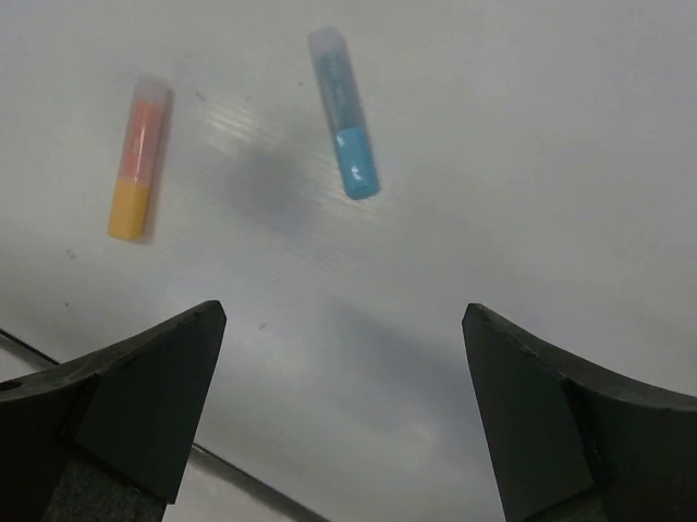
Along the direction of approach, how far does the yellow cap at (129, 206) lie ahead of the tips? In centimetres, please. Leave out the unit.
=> 14.5
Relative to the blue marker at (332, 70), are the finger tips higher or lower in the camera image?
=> Lower
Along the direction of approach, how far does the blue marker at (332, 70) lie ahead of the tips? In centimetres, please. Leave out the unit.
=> 21.4
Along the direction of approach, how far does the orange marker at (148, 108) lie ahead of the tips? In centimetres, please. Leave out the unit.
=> 20.1
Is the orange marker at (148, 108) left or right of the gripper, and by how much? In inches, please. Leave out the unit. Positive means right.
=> -5.9
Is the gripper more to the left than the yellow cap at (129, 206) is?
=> No
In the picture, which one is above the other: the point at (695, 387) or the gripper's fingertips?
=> The gripper's fingertips
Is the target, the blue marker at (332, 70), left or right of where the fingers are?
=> left
